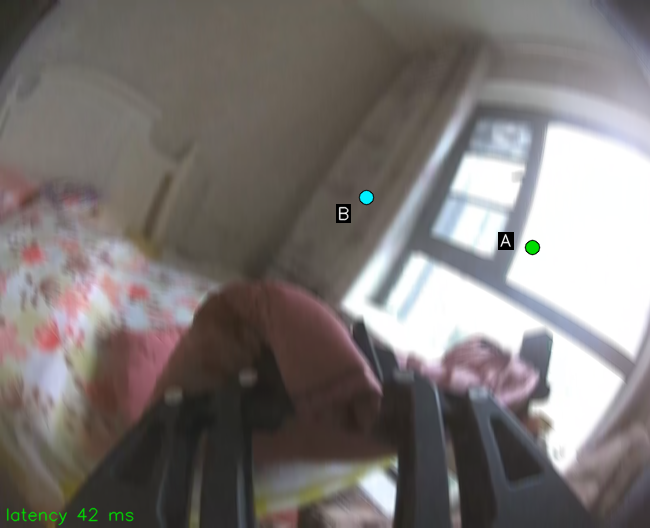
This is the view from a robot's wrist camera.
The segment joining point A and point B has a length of 94 centimetres.
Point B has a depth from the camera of 122 centimetres.
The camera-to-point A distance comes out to 96 centimetres.
